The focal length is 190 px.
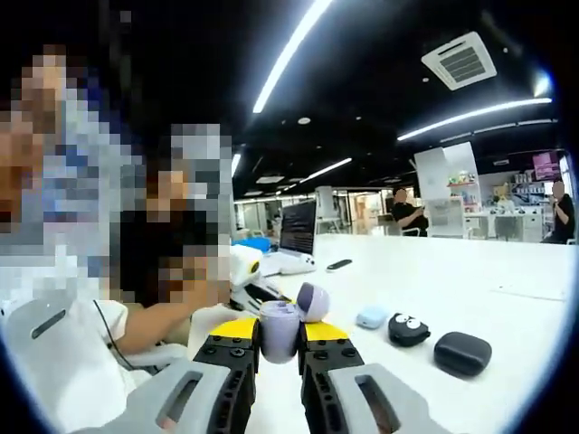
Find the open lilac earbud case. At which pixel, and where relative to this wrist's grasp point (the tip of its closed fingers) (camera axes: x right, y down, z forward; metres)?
(288, 324), offset (-0.008, -0.006, -0.037)

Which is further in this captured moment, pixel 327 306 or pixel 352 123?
pixel 352 123

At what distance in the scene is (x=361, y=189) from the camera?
202.29 inches

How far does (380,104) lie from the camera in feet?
7.449

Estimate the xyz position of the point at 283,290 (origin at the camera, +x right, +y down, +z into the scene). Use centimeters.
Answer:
(0.4, 17.2, 51.4)

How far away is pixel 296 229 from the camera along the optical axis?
0.867 meters

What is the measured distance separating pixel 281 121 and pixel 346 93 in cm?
124.4

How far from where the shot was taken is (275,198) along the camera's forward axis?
5.413m

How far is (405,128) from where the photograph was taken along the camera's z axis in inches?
112.92

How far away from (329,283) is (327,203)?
16.154ft

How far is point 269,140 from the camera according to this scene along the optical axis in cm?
358.0

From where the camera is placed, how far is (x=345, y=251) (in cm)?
90.4

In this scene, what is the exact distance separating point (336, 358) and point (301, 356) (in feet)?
0.070

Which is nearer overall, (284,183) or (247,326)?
(247,326)

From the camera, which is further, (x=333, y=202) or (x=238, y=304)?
(x=333, y=202)

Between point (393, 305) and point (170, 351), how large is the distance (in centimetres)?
50.3

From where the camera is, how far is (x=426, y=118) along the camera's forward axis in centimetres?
234.3

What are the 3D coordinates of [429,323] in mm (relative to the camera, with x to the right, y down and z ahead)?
(250, 160, 222)
